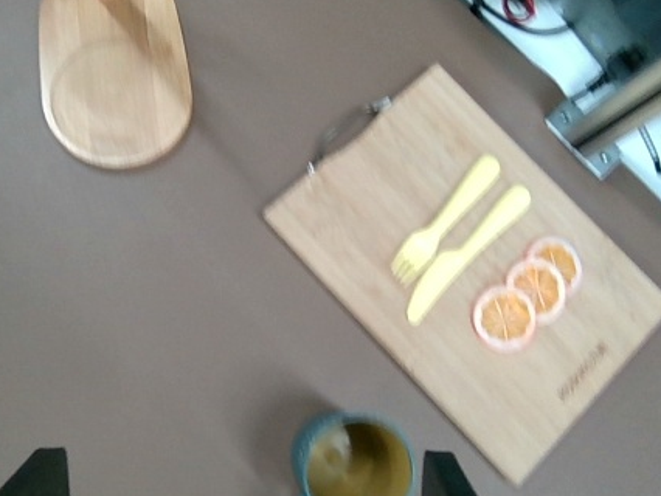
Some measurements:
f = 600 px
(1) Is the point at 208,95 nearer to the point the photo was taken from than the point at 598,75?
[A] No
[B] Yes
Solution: B
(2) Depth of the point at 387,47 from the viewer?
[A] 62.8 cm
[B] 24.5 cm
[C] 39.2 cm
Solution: A
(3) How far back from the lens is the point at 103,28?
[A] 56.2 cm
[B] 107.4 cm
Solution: A
